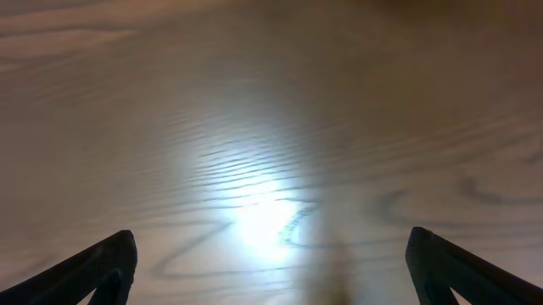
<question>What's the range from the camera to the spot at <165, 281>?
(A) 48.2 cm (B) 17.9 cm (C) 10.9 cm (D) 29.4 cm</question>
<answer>D</answer>
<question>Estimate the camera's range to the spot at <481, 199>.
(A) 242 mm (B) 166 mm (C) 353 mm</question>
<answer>A</answer>
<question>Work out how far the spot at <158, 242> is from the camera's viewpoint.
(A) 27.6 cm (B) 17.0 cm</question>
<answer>A</answer>
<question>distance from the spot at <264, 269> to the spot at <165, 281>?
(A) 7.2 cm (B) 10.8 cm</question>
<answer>B</answer>
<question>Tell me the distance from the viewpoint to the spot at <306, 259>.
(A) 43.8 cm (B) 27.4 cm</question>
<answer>B</answer>
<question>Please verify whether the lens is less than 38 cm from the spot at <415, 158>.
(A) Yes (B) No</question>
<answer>A</answer>
